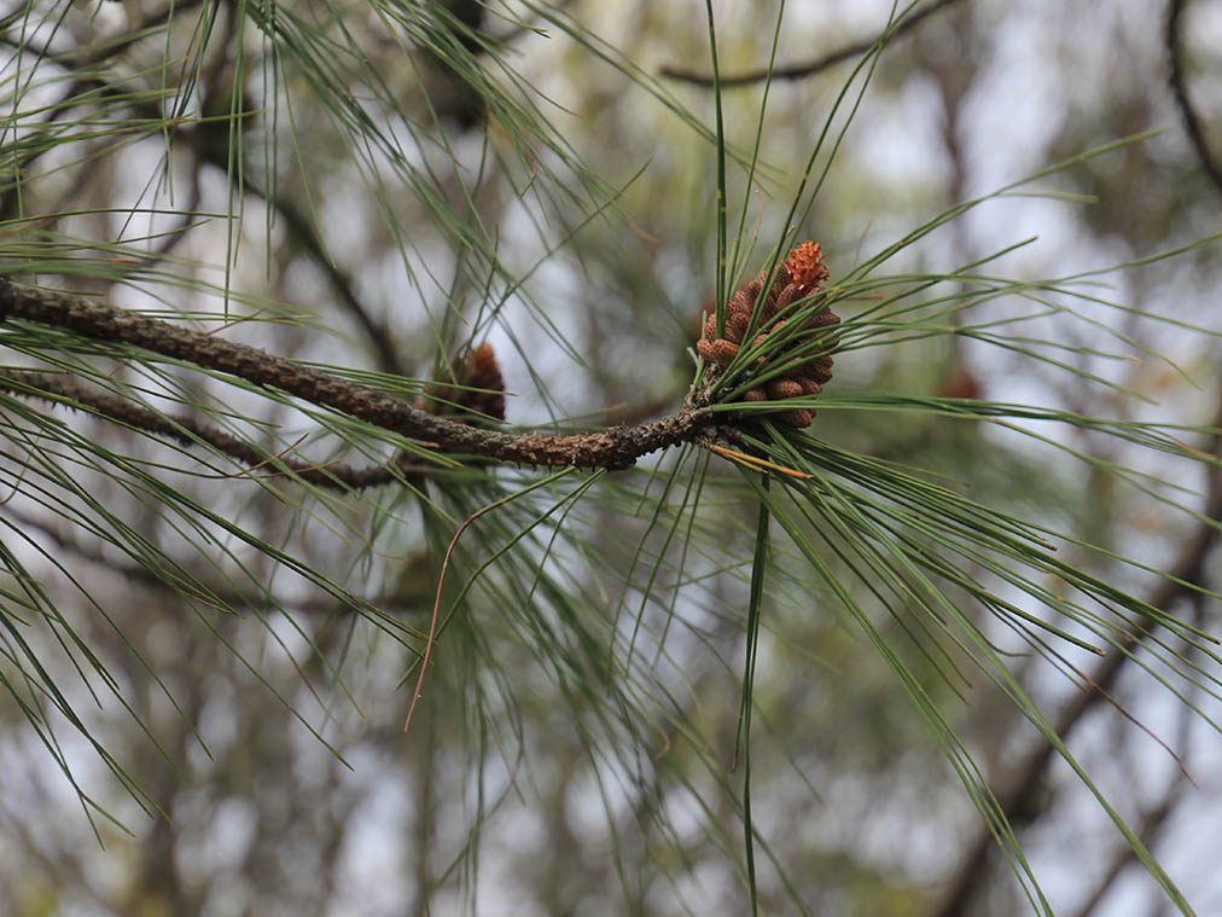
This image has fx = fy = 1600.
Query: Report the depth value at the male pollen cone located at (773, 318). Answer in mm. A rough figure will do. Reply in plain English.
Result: Somewhere near 338 mm.
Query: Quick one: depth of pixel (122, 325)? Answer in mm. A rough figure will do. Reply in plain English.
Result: Around 328 mm.
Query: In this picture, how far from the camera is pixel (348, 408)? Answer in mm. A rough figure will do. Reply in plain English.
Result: 334 mm from the camera.
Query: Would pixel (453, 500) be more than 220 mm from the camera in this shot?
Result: Yes
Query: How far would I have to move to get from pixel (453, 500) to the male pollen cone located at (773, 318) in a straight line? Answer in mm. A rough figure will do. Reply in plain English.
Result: About 144 mm apart.
